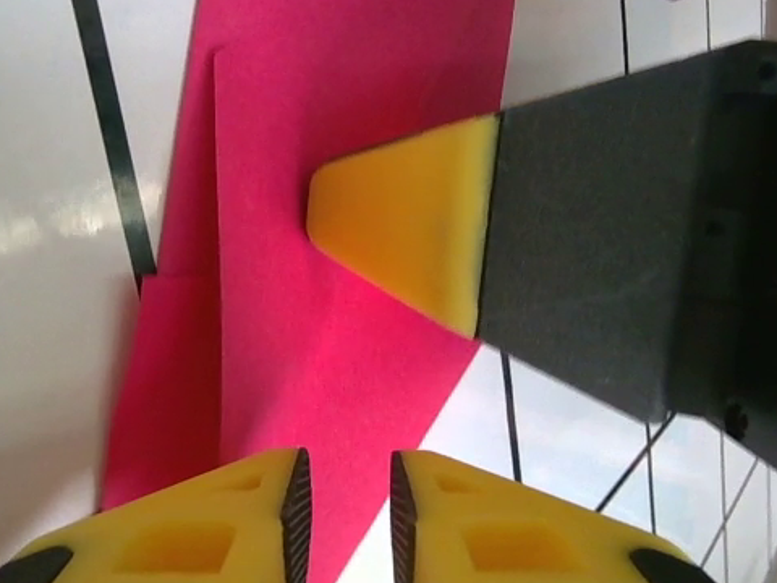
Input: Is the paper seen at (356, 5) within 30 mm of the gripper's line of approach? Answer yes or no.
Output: No.
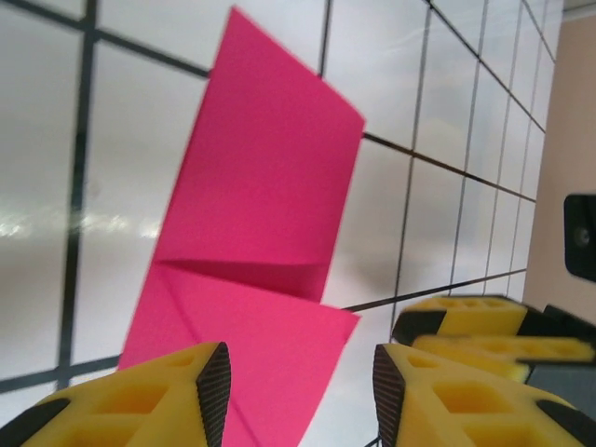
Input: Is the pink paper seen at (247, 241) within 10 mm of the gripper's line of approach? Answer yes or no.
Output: No.
